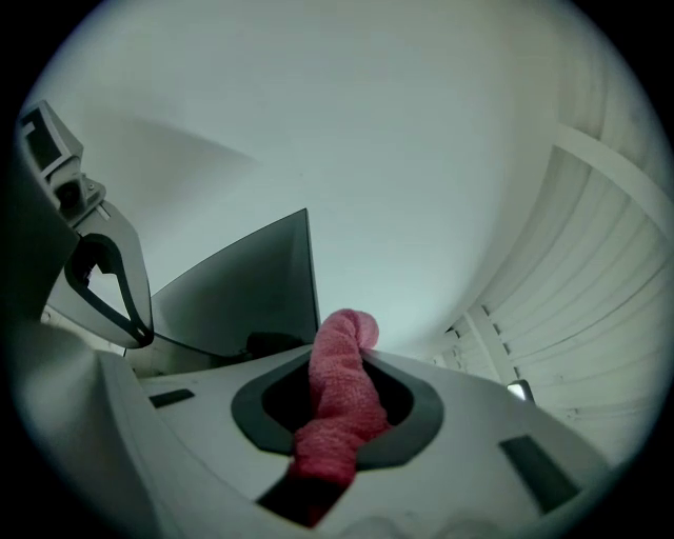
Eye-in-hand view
what is distance of the spot at pixel (221,230) to the camera
40.8 centimeters
camera to the spot at pixel (226,155) distance pls
27.0 centimeters
Say the depth of the spot at pixel (216,153).
25.9 centimeters
Tell me the distance from the camera to the spot at pixel (421,168).
37.0 centimeters
Could you estimate how far the spot at pixel (474,274) is from the camera?
88.8 centimeters
Guess how far the spot at pixel (421,294) is from the lens.
92.4 centimeters
